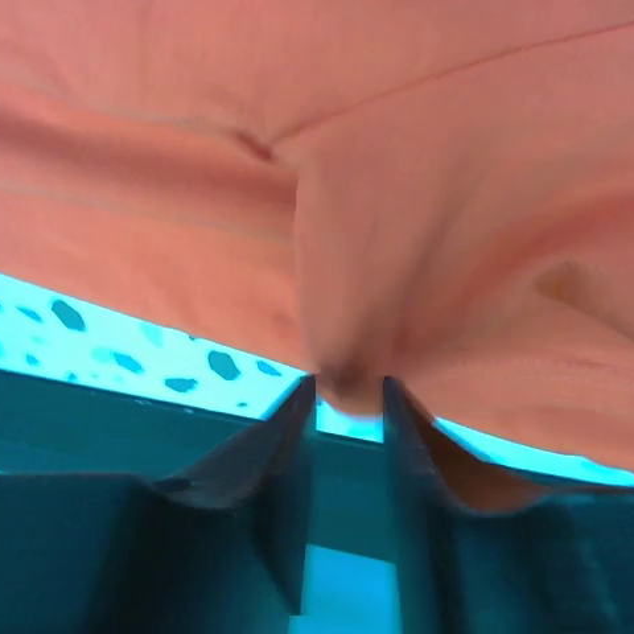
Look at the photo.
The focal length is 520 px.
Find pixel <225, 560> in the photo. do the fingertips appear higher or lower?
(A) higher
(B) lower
(A)
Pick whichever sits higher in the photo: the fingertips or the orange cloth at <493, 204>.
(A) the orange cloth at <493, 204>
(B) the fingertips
(A)
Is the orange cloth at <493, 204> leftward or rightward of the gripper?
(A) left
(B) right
(B)
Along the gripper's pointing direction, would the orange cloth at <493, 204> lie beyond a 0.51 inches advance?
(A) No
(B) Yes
(B)
